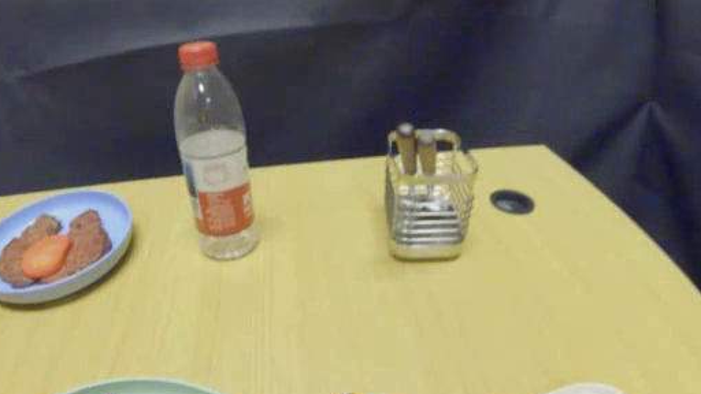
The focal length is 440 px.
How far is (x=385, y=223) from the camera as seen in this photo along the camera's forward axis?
20.12 inches

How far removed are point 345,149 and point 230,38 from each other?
29.4 cm

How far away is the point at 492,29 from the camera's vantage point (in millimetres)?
726

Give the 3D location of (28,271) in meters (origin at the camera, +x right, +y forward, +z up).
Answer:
(-0.333, 0.367, -0.090)

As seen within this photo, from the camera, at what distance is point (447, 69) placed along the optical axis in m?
0.748

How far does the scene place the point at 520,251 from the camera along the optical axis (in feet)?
1.492

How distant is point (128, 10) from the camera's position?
0.583m

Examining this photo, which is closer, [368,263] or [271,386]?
[271,386]

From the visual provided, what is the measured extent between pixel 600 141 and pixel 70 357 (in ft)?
3.370

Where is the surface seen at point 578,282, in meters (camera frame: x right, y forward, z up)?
(0.243, 0.403, -0.094)

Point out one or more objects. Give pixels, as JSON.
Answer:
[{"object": "wire holder", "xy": [427, 200]}, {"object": "blue plate", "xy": [3, 282]}, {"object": "water bottle", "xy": [217, 159]}]

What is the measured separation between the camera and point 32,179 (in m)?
0.657

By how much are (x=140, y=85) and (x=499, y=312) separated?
63.8 cm

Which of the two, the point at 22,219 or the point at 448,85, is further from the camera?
the point at 448,85

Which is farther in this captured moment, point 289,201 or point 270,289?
point 289,201

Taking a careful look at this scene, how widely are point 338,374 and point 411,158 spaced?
0.661 feet

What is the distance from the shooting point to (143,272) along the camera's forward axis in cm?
41.2

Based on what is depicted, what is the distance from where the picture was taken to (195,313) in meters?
0.361
